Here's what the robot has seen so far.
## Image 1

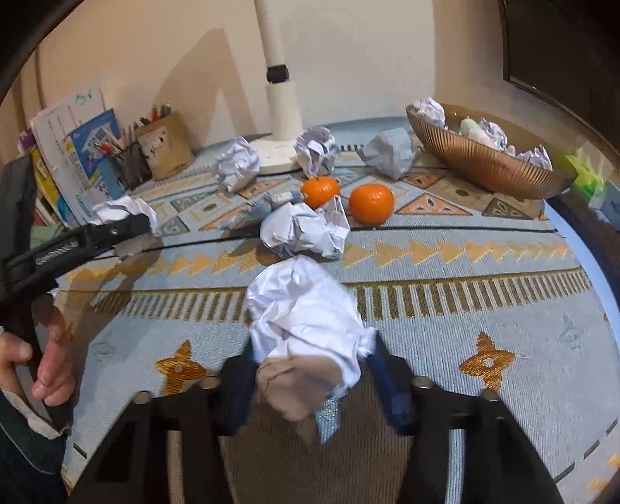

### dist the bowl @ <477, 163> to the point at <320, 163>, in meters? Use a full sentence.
The vector from the bowl @ <477, 163> to the point at <320, 163> has a length of 0.174m.

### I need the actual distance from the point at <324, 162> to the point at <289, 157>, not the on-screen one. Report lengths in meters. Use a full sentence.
The distance of the point at <324, 162> from the point at <289, 157> is about 0.065m.

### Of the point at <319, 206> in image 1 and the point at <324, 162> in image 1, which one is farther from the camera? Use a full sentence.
Comparing the point at <319, 206> in image 1 and the point at <324, 162> in image 1, the more distant object is the point at <324, 162> in image 1.

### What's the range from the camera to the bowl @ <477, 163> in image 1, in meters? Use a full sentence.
The picture puts the bowl @ <477, 163> in image 1 at a depth of 0.185m.

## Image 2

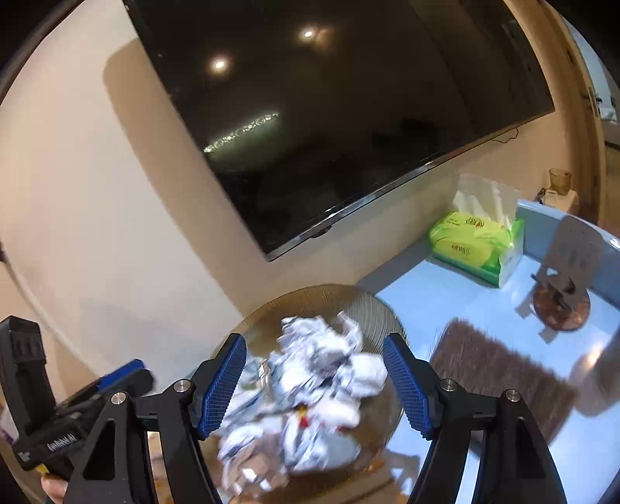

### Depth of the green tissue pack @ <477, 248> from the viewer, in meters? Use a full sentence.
From where the picture was taken, the green tissue pack @ <477, 248> is about 0.263m away.

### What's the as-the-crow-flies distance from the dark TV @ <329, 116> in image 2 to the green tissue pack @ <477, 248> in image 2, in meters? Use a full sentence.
The green tissue pack @ <477, 248> in image 2 lies at a distance from the dark TV @ <329, 116> in image 2 of about 0.244m.

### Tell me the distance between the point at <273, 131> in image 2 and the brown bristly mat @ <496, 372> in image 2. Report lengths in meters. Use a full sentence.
The point at <273, 131> in image 2 and the brown bristly mat @ <496, 372> in image 2 sit about 0.306m from each other.

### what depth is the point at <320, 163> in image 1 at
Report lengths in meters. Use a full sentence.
Along the camera's viewing axis, the point at <320, 163> in image 1 is 0.246m out.

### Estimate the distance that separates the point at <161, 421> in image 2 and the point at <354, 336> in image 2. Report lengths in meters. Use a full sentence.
From the point at <161, 421> in image 2 to the point at <354, 336> in image 2 it is 0.178m.

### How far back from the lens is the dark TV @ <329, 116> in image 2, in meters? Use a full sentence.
Looking through the camera, the dark TV @ <329, 116> in image 2 is about 0.196m away.

